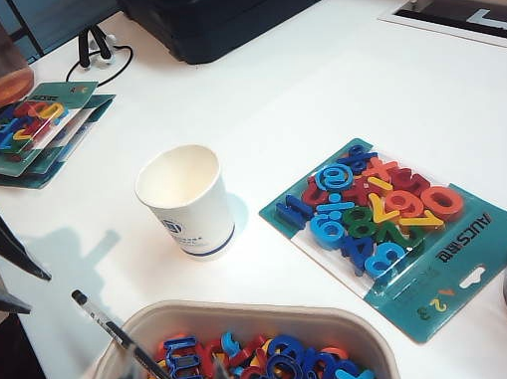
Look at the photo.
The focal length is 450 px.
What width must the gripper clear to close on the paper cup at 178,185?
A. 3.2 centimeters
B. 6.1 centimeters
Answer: B. 6.1 centimeters
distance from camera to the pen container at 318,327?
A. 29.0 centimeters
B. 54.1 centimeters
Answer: A. 29.0 centimeters
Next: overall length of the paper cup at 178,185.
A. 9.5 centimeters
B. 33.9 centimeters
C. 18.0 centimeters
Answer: A. 9.5 centimeters
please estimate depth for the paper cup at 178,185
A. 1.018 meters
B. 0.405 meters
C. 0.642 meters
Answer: B. 0.405 meters
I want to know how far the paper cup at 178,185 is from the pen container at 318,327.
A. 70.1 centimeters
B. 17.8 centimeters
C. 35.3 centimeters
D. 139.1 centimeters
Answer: B. 17.8 centimeters
